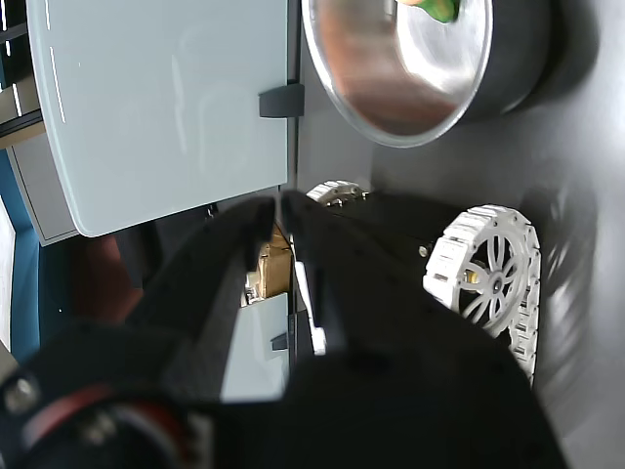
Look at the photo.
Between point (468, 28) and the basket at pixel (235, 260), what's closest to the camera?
no basket visible
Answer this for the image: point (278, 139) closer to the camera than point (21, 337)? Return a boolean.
true
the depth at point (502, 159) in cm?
32.0
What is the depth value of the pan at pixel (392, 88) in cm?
35.6
